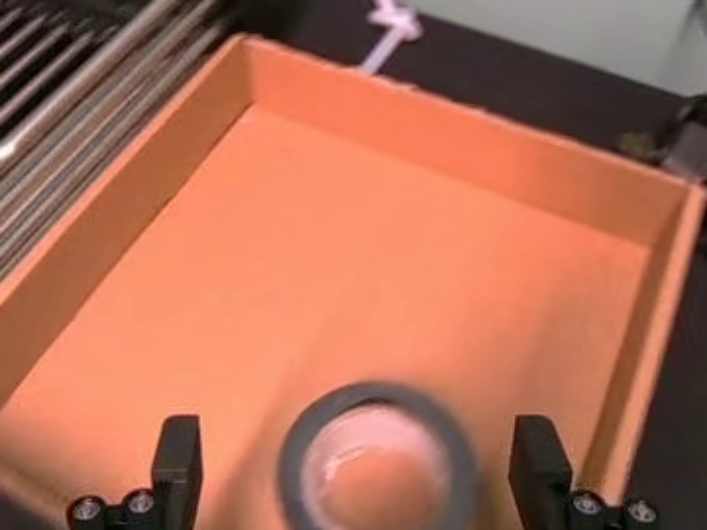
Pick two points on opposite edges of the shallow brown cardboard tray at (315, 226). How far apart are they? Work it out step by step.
Real size ~ 20.1 cm
Edge pixels: (28, 257), (631, 455)
Size in the image = sqrt((631 - 28)**2 + (455 - 257)**2) = 635 px
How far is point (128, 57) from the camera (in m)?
0.290
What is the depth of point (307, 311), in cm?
29.3
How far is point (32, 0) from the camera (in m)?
0.407
